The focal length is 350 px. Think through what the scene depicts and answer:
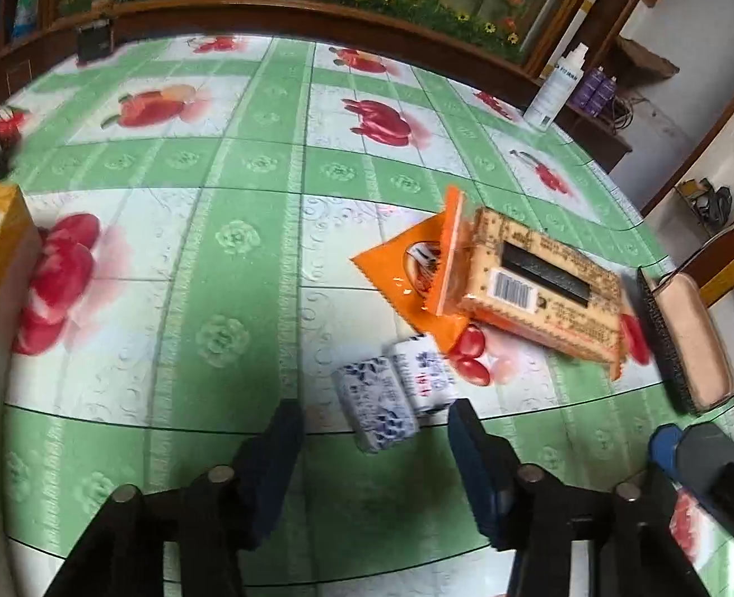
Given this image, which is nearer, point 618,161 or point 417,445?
point 417,445

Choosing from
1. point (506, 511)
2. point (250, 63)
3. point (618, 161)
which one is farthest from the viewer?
point (618, 161)

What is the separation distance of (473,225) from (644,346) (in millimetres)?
215

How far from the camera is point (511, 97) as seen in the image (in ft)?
3.593

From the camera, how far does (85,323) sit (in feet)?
0.380

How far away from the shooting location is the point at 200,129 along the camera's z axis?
212mm

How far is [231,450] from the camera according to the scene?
0.111 metres

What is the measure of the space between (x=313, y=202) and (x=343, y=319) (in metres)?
0.079

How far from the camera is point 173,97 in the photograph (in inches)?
9.14

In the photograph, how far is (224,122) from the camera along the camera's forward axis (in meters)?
0.223

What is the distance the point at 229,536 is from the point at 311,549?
0.057 metres

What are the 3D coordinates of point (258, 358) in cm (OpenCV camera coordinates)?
(-4.4, 2.4, 13.4)

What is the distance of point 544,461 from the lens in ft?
0.467

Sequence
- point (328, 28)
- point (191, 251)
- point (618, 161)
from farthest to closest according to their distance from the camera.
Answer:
point (618, 161) > point (328, 28) > point (191, 251)

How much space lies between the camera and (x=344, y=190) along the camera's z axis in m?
0.209

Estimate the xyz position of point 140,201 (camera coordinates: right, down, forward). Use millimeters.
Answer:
(-130, -57, 161)

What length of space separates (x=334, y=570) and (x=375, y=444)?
5.2 centimetres

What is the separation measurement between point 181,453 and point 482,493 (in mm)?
103

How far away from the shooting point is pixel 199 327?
0.134m

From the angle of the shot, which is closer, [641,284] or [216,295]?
[216,295]

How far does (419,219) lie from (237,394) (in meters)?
0.152

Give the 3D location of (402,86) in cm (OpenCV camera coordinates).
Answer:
(4.2, -26.1, 36.5)

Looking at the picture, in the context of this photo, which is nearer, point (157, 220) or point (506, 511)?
point (506, 511)
